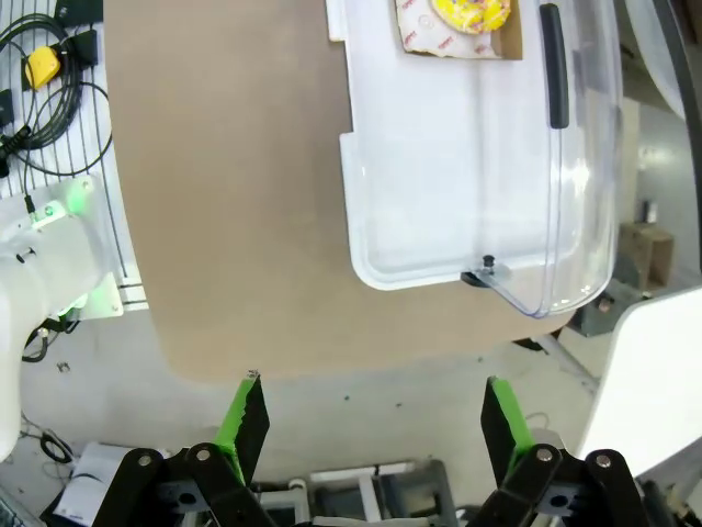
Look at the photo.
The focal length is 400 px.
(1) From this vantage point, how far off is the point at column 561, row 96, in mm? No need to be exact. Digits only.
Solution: 232
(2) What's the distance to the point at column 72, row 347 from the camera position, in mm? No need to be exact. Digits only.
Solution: 1431
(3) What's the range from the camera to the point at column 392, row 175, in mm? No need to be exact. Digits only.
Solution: 432
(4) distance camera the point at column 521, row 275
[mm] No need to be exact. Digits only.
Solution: 477
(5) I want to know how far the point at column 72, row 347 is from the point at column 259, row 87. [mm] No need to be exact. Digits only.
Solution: 1627
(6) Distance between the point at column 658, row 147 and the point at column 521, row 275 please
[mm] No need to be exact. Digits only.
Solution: 1549
